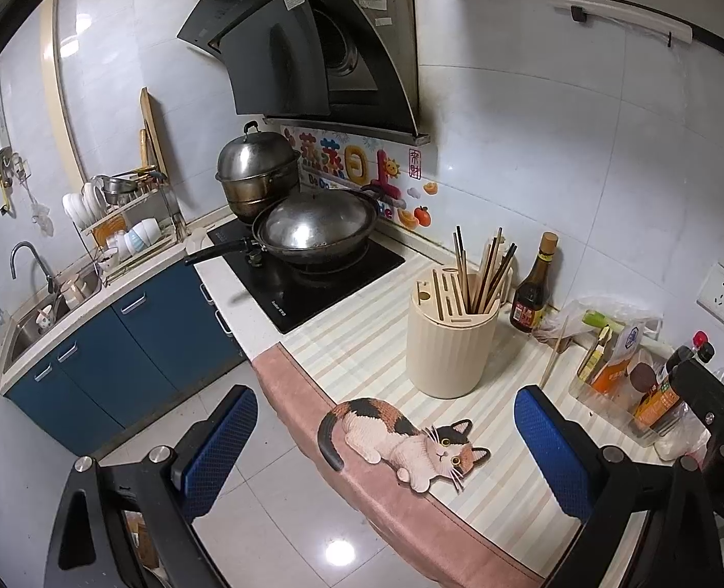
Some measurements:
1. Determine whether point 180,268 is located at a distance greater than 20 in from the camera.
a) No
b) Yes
b
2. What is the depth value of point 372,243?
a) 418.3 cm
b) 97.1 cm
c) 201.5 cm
b
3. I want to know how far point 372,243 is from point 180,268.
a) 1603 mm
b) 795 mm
b
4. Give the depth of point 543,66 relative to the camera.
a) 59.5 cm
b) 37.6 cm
b
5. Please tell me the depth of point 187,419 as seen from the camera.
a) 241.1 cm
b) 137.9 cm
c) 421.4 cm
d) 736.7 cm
b
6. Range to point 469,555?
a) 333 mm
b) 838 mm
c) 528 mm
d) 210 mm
a
